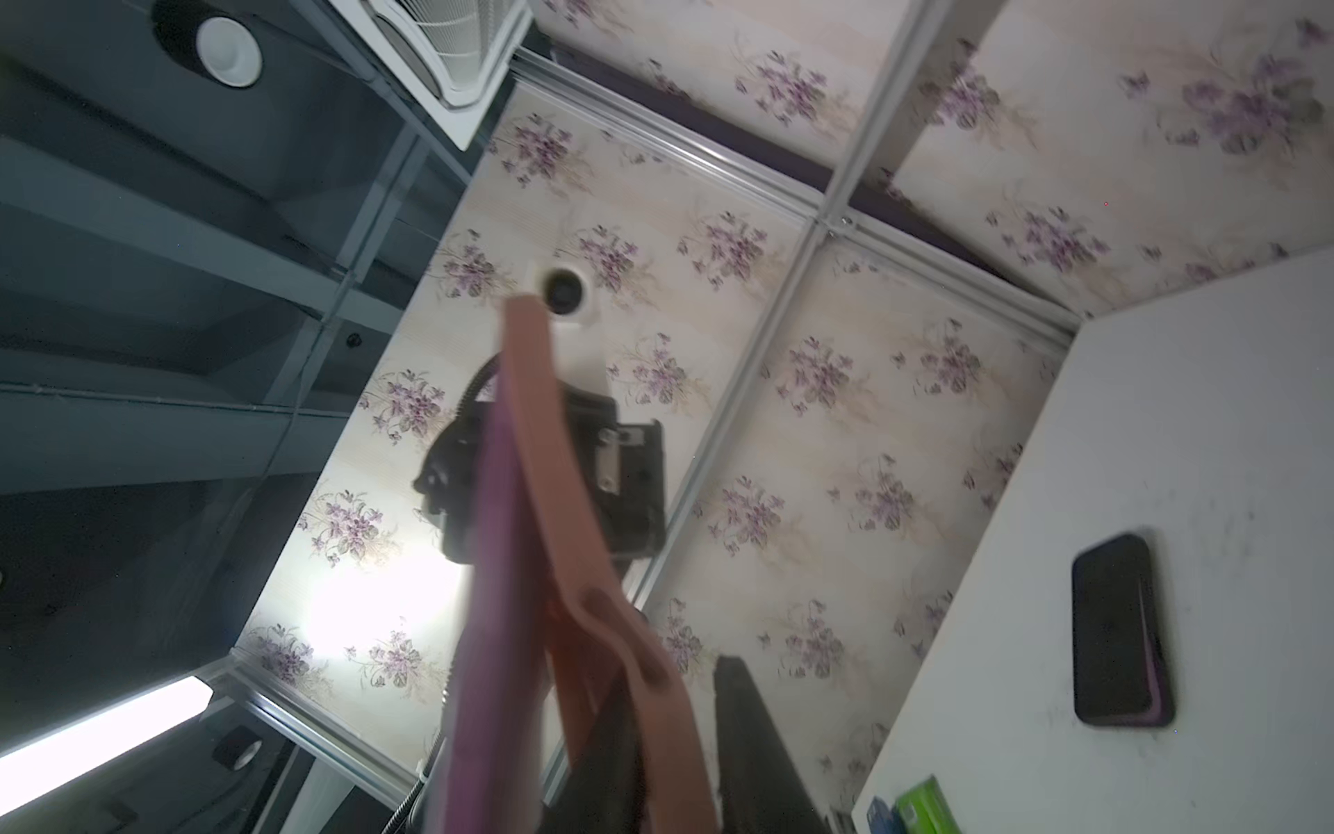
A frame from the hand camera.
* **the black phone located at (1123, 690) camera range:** 36.2 centimeters
